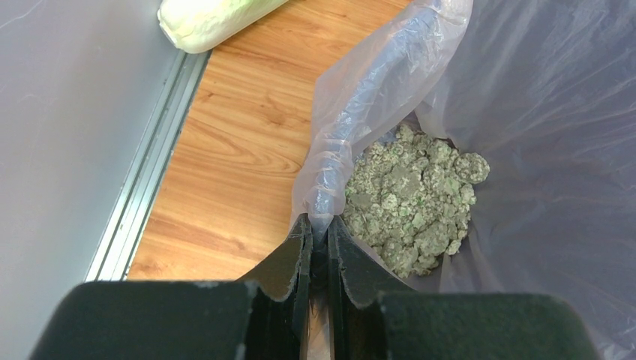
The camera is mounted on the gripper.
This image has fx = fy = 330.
- Which one is closer to the lens, pixel 516,125 or pixel 403,80, in this image? Tell me briefly.
- From the camera's viewpoint, the closer of pixel 516,125 and pixel 403,80 is pixel 403,80.
- Camera distance of pixel 28,22? A rough figure will do. Tell me briefly.
- Along the camera's viewing axis, pixel 28,22 is 0.23 m out.
- Which of pixel 501,193 and pixel 163,298 is at the front, depth-wise? Tell me briefly.
- Checking pixel 501,193 against pixel 163,298, the one with less depth is pixel 163,298.
- In this picture, how far from the camera is pixel 379,163? A rough figure will do. Tell me briefly.
- Pixel 379,163 is at a depth of 0.39 m.
- Estimate the camera's range to pixel 441,111. A rough figure will do. Tell me briefly.
- Pixel 441,111 appears at a camera distance of 0.35 m.
- Compute the norm of the vector from pixel 501,193 to pixel 403,80. A rough figure will do. Tell me briefly.
- Pixel 403,80 lies at a distance from pixel 501,193 of about 0.26 m.
